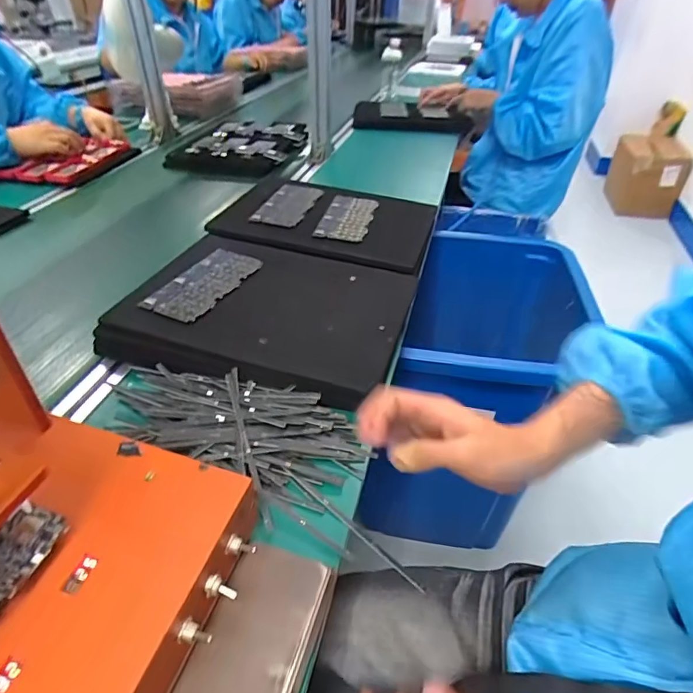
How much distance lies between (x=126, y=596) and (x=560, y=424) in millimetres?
326

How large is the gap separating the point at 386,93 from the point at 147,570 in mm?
1482

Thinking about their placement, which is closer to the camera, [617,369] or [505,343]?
[617,369]

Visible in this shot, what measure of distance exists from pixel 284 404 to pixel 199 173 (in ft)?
2.209

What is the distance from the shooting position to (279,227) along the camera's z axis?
70.6 centimetres

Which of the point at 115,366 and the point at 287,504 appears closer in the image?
the point at 287,504

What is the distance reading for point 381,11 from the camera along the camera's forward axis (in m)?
1.787

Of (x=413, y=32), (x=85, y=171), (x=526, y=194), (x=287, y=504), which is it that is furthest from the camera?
(x=413, y=32)

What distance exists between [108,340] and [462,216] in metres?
1.003

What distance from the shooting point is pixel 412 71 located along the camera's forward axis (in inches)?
71.37

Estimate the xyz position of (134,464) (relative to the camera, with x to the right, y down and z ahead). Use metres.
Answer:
(-0.159, 0.088, 0.347)

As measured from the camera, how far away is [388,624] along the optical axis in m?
0.455

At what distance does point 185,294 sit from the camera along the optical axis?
1.851 ft

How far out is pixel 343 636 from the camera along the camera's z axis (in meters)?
0.473

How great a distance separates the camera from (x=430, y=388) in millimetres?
743

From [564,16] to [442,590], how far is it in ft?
5.967

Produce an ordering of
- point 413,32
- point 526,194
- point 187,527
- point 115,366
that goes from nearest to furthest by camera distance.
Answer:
1. point 187,527
2. point 115,366
3. point 526,194
4. point 413,32

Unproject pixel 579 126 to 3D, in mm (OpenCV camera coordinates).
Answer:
(662, -626, 1318)

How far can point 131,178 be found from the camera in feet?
3.059

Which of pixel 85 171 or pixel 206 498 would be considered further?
pixel 85 171

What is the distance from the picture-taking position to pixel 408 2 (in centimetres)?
186.3

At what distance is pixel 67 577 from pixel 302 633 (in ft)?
0.519

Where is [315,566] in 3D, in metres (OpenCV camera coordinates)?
(-0.024, 0.171, 0.360)
